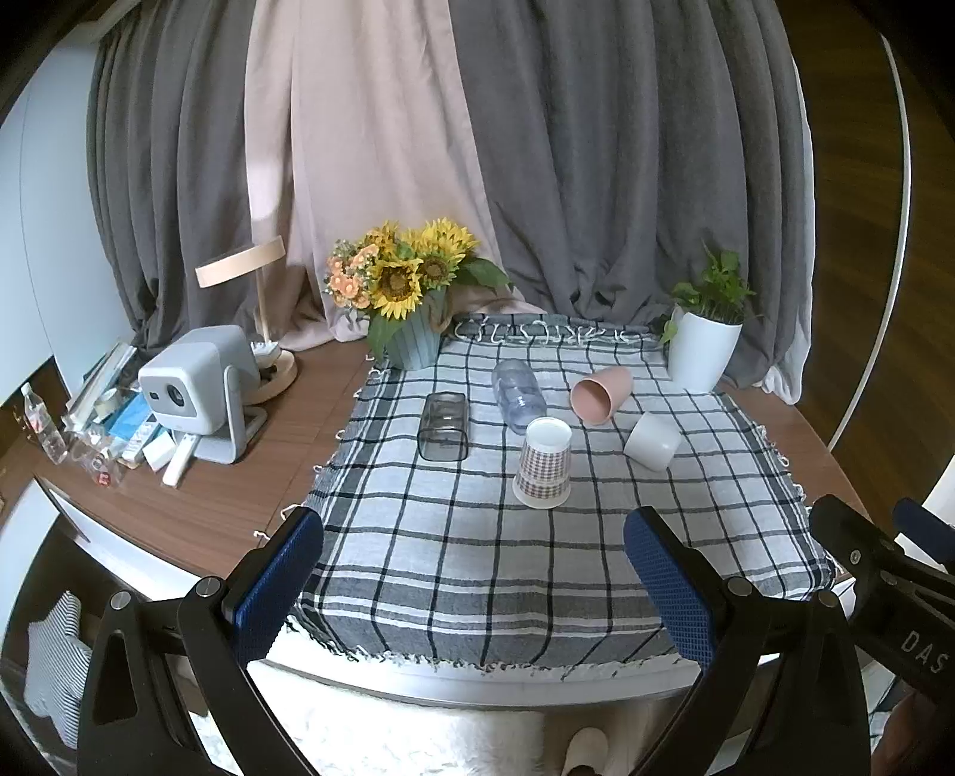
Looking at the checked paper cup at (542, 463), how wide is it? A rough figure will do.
57 mm
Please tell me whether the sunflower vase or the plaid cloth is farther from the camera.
the sunflower vase
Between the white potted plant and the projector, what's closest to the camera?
the projector
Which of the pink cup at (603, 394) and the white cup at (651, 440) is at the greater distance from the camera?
the pink cup
